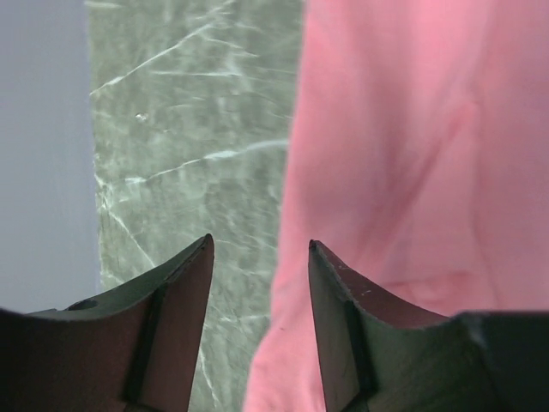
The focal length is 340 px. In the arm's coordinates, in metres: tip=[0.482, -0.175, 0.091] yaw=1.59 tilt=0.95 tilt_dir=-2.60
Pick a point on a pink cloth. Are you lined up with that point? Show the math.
Pink cloth: pixel (412, 155)
Spot straight below the gripper: (333, 227)
Offset right in the picture ≈ 0.045 m
Offset up in the picture ≈ 0.043 m
Picture right, in the arm's axes = (cos(yaw), sin(yaw)) = (cos(1.59), sin(1.59)) = (-0.019, 1.000)
Picture up, in the arm's axes = (-sin(yaw), cos(yaw)) = (-1.000, -0.019)
Move = offset right × picture right + offset up × picture up = 0.045 × (-0.019, 1.000) + 0.043 × (-1.000, -0.019) = (-0.044, 0.044) m
New position = tip + move = (0.482, -0.175) + (-0.044, 0.044) = (0.438, -0.131) m
Length of the move = √((-0.044)² + 0.044²) = 0.062 m
Lined up (within 0.02 m)? 0.062 ≥ 0.02, so no
